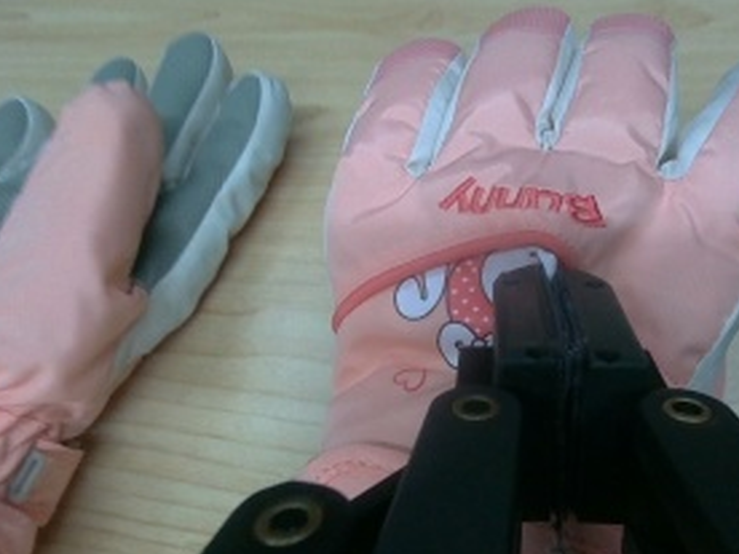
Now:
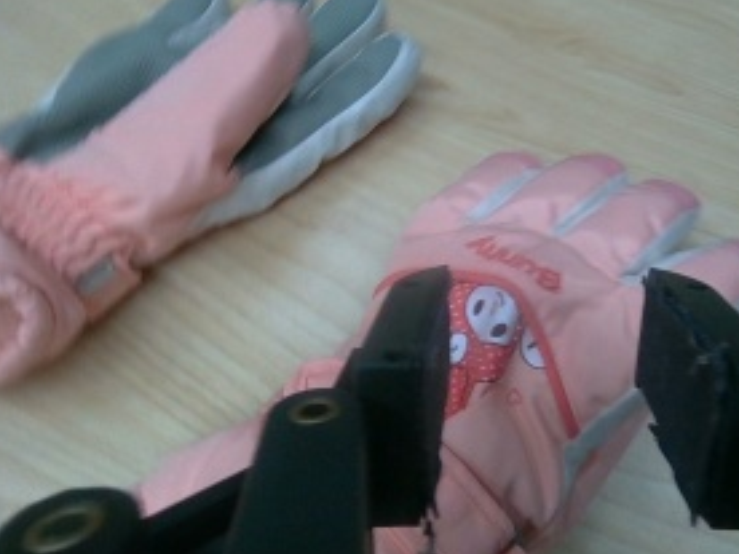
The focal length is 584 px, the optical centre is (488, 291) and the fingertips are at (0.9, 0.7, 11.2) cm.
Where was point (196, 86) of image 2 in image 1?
[50, 213]
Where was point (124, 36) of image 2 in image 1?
out of view
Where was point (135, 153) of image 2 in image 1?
[11, 317]
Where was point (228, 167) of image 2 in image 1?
[129, 285]
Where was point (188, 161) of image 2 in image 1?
[79, 298]
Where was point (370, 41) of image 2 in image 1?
[225, 92]
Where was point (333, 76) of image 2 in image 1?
[201, 143]
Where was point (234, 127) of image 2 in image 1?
[115, 238]
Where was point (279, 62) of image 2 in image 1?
[136, 148]
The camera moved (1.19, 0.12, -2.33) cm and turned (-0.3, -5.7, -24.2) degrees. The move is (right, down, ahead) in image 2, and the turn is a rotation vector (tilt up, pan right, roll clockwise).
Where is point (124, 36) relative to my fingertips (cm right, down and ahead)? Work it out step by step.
Match in image 1: out of view, so can't triangulate
Depth by eye ≈ 22.4 cm
Right of the camera ≈ -14.1 cm
Down from the camera ≈ -9.9 cm
From the fingertips = (right, down, depth) - fingertips = (-14.1, -9.9, 22.4) - (0.9, 0.7, 11.2) = (-15.0, -10.6, 11.2) cm
If I closed now, would that point be between the fingertips? no
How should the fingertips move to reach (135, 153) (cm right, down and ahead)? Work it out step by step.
Match in image 1: (11, 317)
Lens distortion: small, but there's too little parallax to triangulate reliably
Depth by eye ≈ 18.8 cm
Right of the camera = (x - centre x) × depth / focal length = (135 - 488) × 18.8 / 584 = -11.4 cm
Down from the camera = (y - centre y) × depth / focal length = (153 - 291) × 18.8 / 584 = -4.4 cm
From the fingertips = (right, down, depth) - fingertips = (-11.4, -4.4, 18.8) - (0.9, 0.7, 11.2) = (-12.3, -5.1, 7.6) cm
If I closed now, would that point be between the fingertips? no
